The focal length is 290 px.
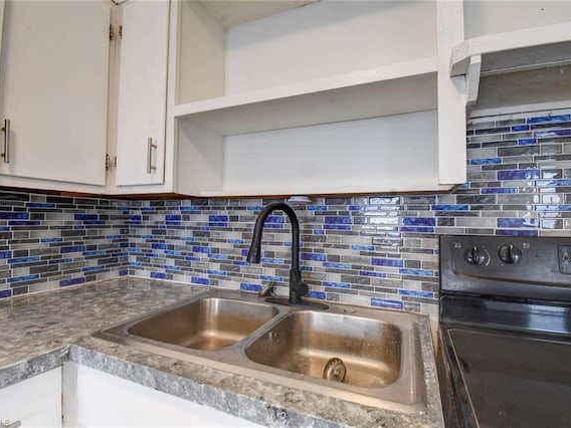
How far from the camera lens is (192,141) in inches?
44.3

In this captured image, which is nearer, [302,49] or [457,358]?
[457,358]

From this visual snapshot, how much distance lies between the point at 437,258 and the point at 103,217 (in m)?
1.49

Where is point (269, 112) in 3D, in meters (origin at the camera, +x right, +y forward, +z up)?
(-0.05, 0.99, 0.35)

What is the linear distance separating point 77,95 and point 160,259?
78cm

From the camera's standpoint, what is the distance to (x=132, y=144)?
1100 millimetres

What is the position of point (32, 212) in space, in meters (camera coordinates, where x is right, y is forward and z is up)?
(-1.02, 1.17, 0.01)

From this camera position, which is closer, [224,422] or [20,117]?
[224,422]

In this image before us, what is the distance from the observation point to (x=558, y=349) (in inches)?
25.3

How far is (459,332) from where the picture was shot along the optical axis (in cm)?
73

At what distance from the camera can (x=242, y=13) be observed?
3.86ft

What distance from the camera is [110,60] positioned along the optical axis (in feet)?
3.73

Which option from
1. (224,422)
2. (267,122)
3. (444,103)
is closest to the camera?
(224,422)

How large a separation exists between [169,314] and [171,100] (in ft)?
2.47

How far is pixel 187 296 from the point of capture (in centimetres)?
115

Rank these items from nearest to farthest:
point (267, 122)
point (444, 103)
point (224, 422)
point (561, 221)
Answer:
point (224, 422) < point (444, 103) < point (561, 221) < point (267, 122)

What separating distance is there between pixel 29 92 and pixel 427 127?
4.23 ft

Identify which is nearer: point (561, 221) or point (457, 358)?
point (457, 358)

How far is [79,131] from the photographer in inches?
41.2

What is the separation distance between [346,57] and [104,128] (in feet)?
3.16

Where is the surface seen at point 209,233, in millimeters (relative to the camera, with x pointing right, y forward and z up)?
(-343, 1308, -89)

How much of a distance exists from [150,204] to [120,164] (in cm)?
38

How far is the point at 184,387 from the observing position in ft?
1.85
